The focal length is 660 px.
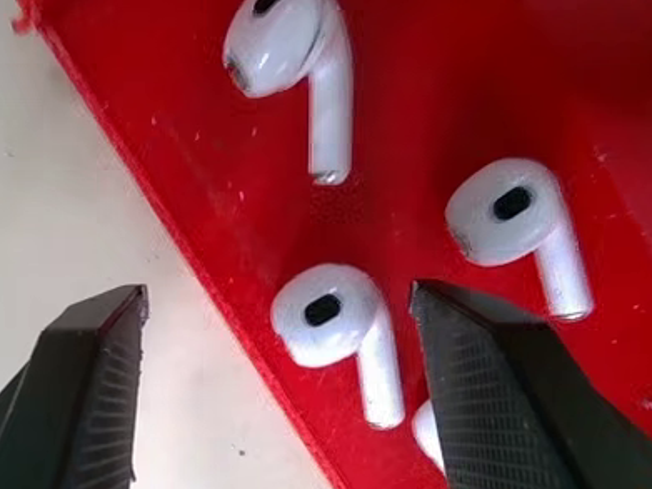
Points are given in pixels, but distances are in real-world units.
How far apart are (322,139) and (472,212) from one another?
0.028 metres

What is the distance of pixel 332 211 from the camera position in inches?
4.85

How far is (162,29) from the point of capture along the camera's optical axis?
0.370 feet

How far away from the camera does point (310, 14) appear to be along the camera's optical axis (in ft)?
0.345

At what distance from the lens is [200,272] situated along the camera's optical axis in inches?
4.75

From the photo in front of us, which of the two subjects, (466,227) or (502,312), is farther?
(466,227)

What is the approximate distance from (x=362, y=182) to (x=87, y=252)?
0.055 metres

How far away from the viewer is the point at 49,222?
12.3cm

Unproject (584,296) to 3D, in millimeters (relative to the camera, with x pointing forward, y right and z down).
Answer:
(122, 45, 9)

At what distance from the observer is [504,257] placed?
114mm

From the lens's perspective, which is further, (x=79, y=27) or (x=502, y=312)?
(x=79, y=27)

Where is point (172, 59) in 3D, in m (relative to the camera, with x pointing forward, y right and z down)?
(0.114, -0.027, -0.033)

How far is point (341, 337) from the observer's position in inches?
4.32

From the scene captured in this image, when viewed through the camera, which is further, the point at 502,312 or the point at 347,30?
the point at 347,30

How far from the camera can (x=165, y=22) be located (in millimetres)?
113

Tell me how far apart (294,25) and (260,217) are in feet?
0.115

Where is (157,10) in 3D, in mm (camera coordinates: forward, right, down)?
(112, -29, -41)

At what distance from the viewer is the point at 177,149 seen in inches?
4.61

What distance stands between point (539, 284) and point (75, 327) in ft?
0.277

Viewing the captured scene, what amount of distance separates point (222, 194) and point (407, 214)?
3.5cm

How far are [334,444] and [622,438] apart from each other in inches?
2.70
